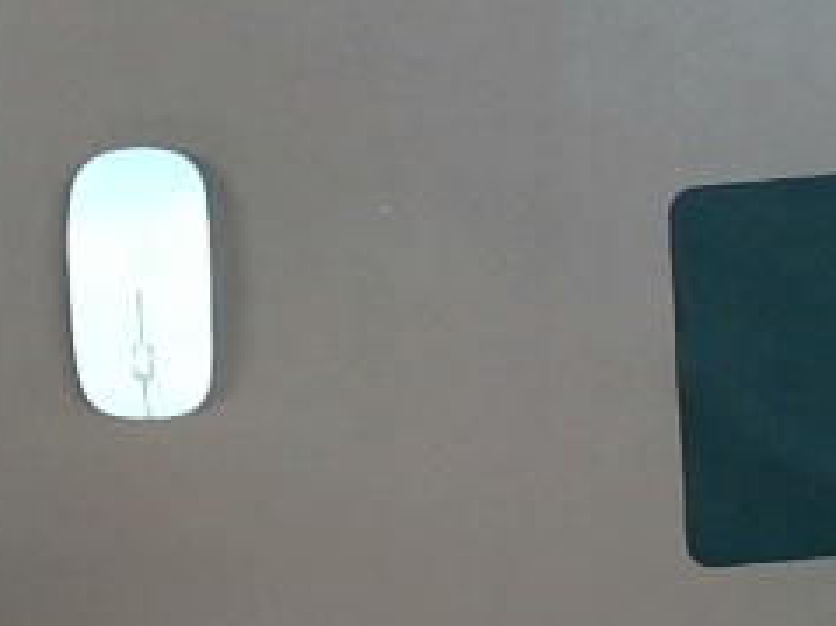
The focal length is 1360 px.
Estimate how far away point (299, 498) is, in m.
0.581
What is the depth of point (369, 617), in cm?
58.7
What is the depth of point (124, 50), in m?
0.556
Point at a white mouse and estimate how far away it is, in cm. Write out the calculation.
Location: (138, 232)
Edge pixels: (139, 148), (139, 417)
Size in pixels = 417 - 148 = 269 px
Real size ≈ 11.3 cm
Distance = focal length · real size / size in pixels = 1360 · 11.3 / 269 = 57.1 cm
